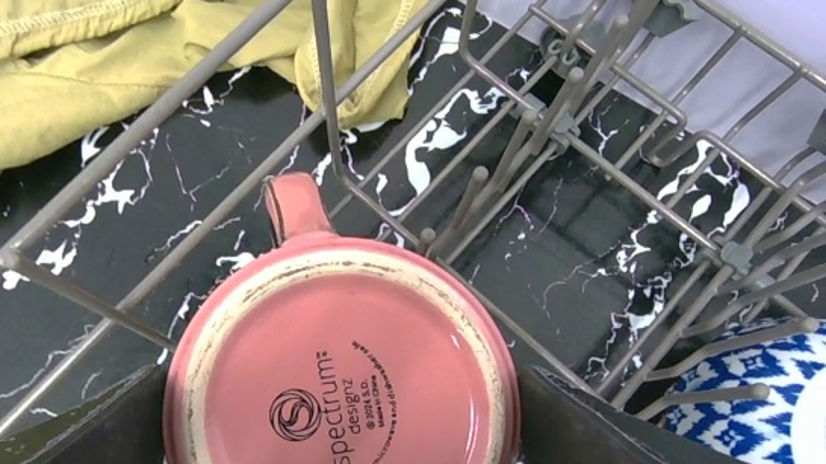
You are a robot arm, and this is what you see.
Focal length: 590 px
Question: Is the claim 'the dish rack at pixel (743, 274) is not on the left side of the photo' correct?
A) no
B) yes
Answer: B

Question: If this photo were cut into a left photo and a right photo, which one, left or right, would the dish rack at pixel (743, 274) mostly fit into?
A) left
B) right
Answer: B

